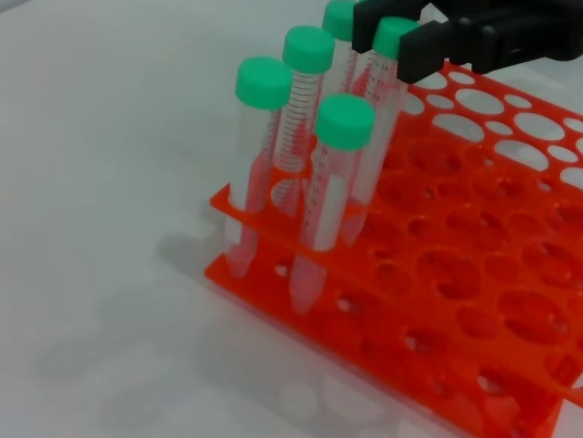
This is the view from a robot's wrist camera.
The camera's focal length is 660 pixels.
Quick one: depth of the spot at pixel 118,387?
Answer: 271 mm
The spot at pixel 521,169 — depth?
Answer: 351 mm
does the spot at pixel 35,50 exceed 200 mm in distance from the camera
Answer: yes
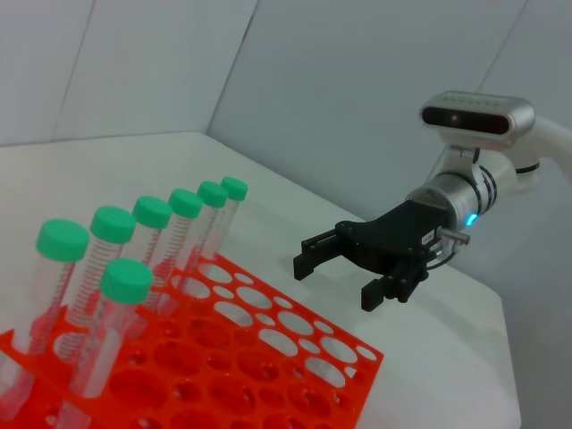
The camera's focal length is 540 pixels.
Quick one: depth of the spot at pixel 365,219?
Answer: 940 mm
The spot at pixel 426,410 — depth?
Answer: 472 mm
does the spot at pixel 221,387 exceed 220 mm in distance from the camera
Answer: yes
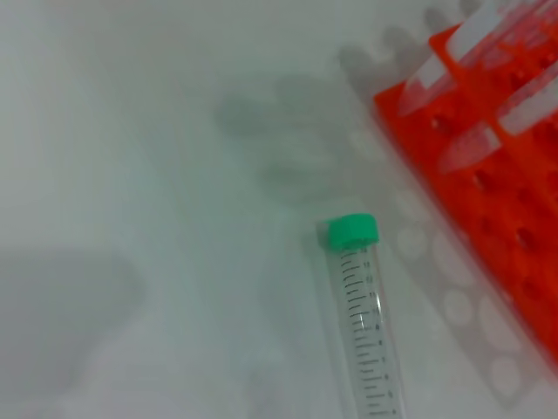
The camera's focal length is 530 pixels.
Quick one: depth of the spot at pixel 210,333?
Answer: 199 mm
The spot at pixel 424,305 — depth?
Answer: 240 mm
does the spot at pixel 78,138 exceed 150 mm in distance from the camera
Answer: yes
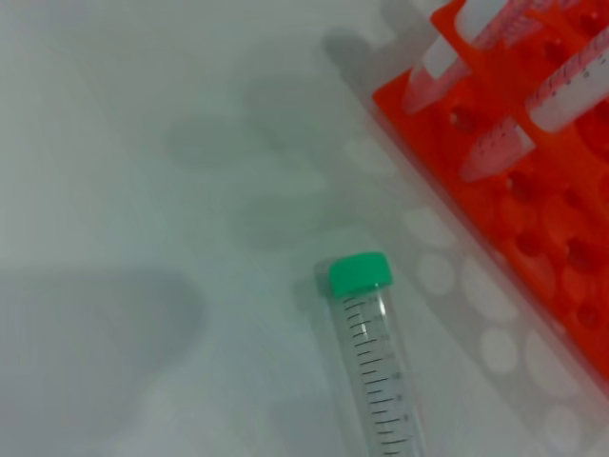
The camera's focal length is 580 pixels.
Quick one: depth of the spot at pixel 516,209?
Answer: 229 mm
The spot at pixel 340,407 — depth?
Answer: 188 mm
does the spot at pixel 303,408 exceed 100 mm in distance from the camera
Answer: yes
